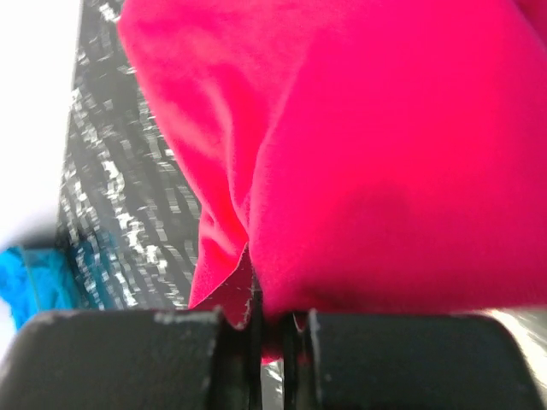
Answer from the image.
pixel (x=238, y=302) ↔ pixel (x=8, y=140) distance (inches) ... 24.3
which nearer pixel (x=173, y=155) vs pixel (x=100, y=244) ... pixel (x=173, y=155)
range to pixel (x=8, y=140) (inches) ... 20.6
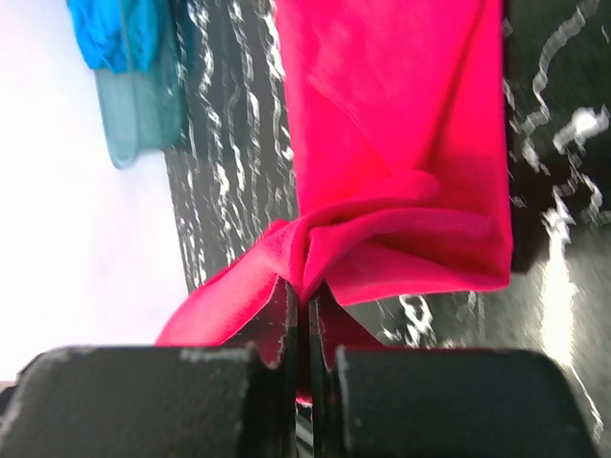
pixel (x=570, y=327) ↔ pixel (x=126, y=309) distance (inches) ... 28.0
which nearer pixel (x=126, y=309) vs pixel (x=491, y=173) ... pixel (x=491, y=173)
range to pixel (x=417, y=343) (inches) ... 10.8
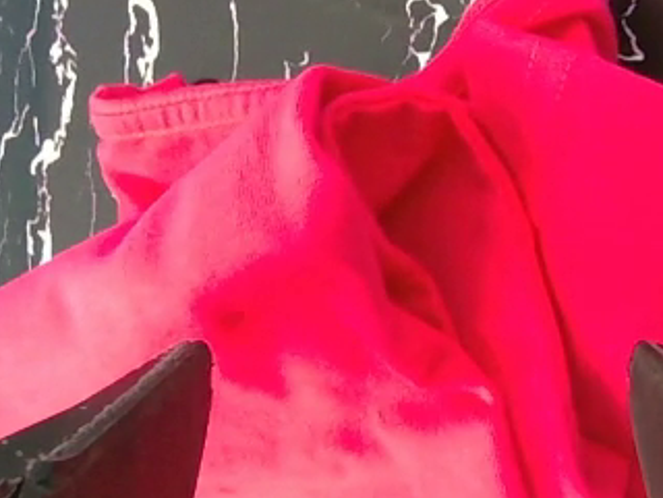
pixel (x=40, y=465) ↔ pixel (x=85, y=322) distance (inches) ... 2.9
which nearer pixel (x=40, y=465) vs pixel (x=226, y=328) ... pixel (x=40, y=465)
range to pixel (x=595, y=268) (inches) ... 6.2
